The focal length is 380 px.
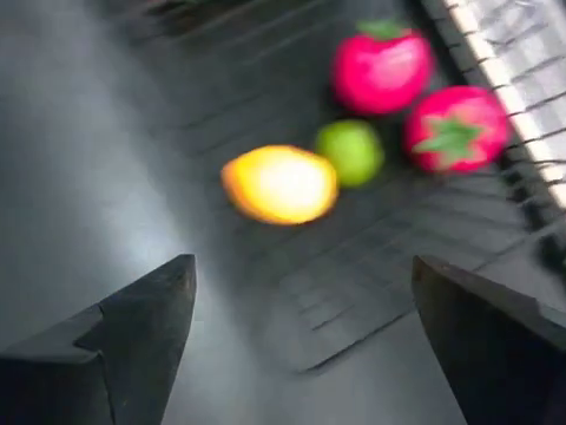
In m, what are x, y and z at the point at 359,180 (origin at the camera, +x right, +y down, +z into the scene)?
(0.062, -0.027, 0.317)

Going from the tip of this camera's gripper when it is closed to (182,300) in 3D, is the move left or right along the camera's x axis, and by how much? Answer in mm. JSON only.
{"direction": "left", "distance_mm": 34}

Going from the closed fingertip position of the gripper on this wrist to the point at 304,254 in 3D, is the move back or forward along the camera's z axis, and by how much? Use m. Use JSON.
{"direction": "forward", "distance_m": 0.229}

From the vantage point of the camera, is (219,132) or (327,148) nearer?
(327,148)

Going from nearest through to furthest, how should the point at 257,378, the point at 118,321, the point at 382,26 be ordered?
the point at 118,321 < the point at 382,26 < the point at 257,378

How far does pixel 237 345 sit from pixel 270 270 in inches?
2.71

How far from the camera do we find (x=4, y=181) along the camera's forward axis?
12.32 inches

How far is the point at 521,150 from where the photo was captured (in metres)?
0.357

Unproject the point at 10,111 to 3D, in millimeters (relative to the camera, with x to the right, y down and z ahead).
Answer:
(-229, -85, 317)

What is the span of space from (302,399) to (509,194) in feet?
0.875

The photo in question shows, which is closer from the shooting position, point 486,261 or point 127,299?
point 127,299

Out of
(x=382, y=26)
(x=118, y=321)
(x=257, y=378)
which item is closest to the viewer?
(x=118, y=321)

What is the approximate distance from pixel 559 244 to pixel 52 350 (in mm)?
417

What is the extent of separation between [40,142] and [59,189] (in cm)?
4.3

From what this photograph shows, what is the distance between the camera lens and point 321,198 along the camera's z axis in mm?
295

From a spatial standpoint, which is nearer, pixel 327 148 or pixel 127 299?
pixel 127 299

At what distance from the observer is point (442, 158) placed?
30.2 cm

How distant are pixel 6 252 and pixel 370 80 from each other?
323 mm

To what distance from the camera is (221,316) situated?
32.7cm

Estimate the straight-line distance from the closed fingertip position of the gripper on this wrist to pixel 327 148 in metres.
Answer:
0.213

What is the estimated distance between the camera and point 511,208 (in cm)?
36.1

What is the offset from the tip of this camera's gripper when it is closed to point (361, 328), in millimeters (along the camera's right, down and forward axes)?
(60, 84, 231)

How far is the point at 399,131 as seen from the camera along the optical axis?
0.356m

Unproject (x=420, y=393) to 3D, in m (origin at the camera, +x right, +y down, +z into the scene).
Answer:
(0.122, 0.161, 0.342)

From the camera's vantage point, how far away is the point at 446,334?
0.091m

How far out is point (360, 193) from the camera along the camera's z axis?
0.348 m

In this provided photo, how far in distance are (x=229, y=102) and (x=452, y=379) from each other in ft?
0.979
